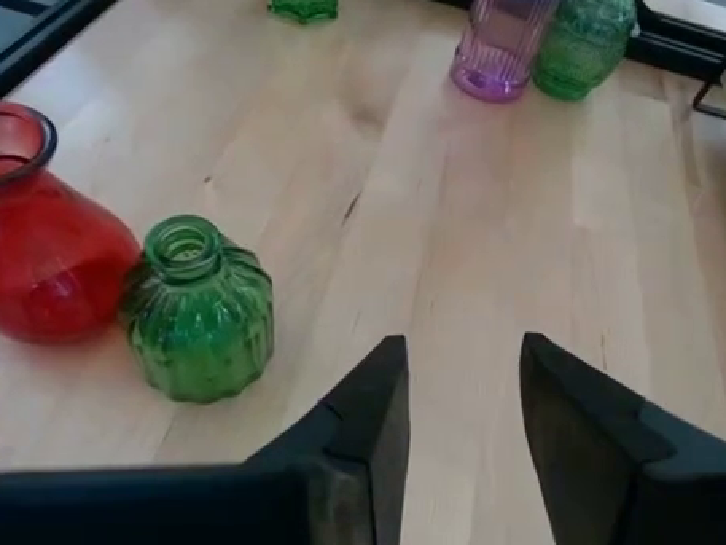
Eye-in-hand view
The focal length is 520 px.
- Relative to the camera, is pixel [18, 451] nearer than pixel [405, 64]? (Y/N)
- Y
- Is pixel [126, 400] less than 600 mm out from the lens? (Y/N)
- Y
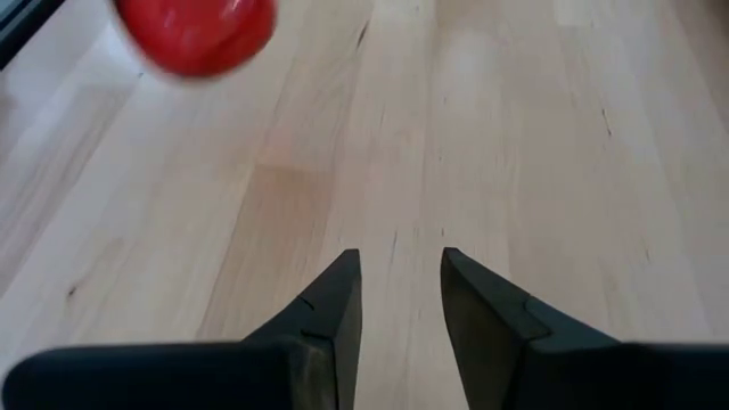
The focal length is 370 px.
- Relative to the camera, is pixel [417, 65] nearer than pixel [345, 208]? (Y/N)
- N
- Is pixel [342, 357] less than 40 mm out from the lens? (Y/N)
- N
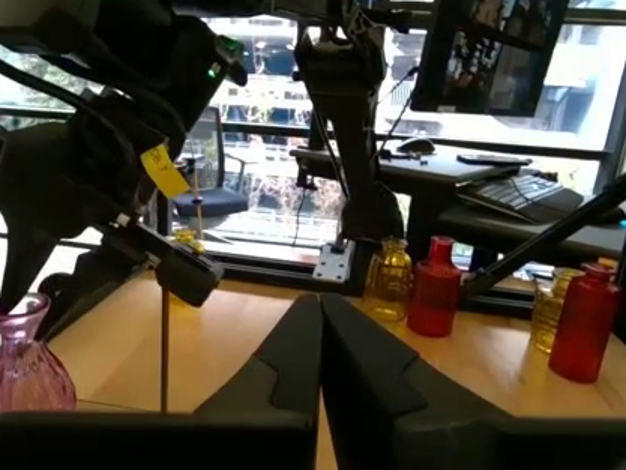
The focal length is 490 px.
- Relative to the camera, is pixel [590, 9] nearer than pixel [8, 334]? (Y/N)
- N
- Is pixel [77, 143] less than 600 mm out from the lens? (Y/N)
- Y
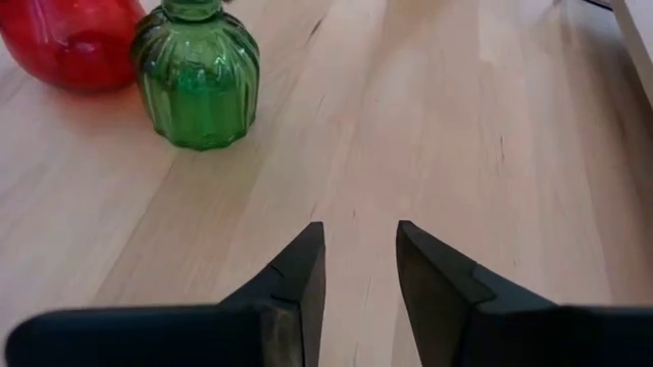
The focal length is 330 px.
- Relative to the camera, is pixel [483, 85] nearer than pixel [127, 260]? (Y/N)
- N
- Is pixel [243, 69] less than 200 mm out from the lens? (Y/N)
- Y
